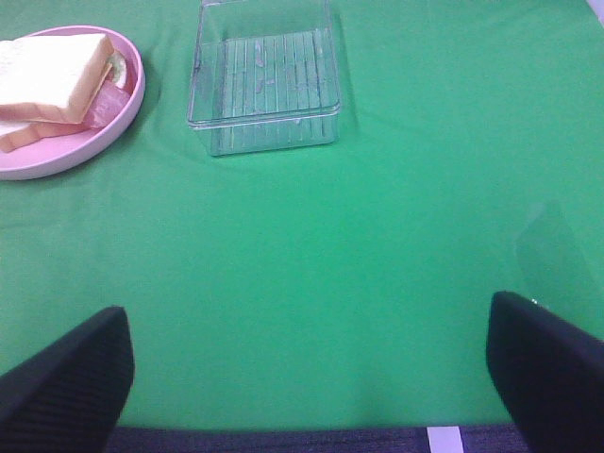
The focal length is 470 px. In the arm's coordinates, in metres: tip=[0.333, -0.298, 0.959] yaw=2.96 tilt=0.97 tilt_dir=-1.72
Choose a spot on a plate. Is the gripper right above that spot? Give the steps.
Plate: pixel (66, 157)
Spot straight below the gripper: below the picture
Offset right in the picture ≈ -0.210 m
Offset up in the picture ≈ 0.233 m
Picture right, in the arm's axes = (cos(yaw), sin(yaw)) = (cos(2.96), sin(2.96)) = (-0.984, 0.181)
Picture up, in the arm's axes = (-sin(yaw), cos(yaw)) = (-0.181, -0.984)
Move = offset right · picture right + offset up · picture up = -0.210 · (-0.984, 0.181) + 0.233 · (-0.181, -0.984) = (0.164, -0.267) m
Target = tip + move = (0.333, -0.298) + (0.164, -0.267) = (0.497, -0.565) m
Distance to move = √(0.164² + (-0.267)²) = 0.313 m
Lined up (within 0.02 m)? 0.313 ≥ 0.02, so no
